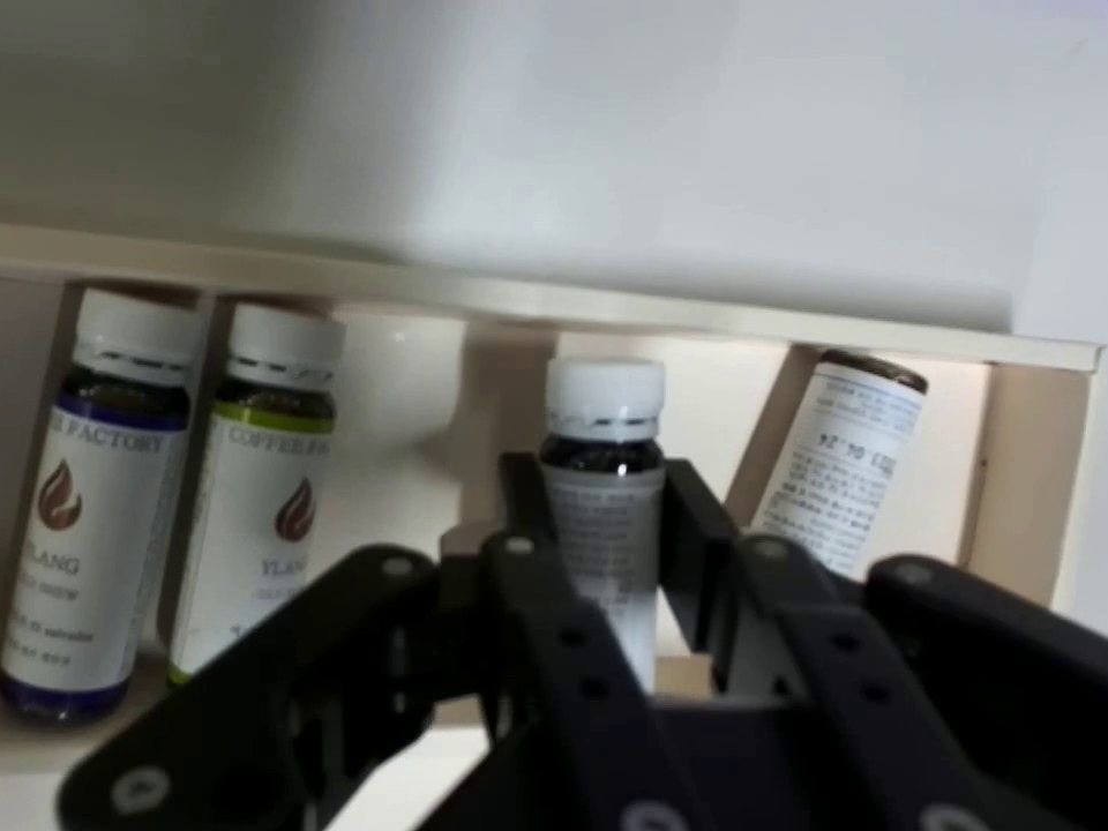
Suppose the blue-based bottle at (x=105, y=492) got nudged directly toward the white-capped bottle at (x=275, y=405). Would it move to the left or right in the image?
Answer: right
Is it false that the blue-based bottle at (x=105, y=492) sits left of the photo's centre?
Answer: no
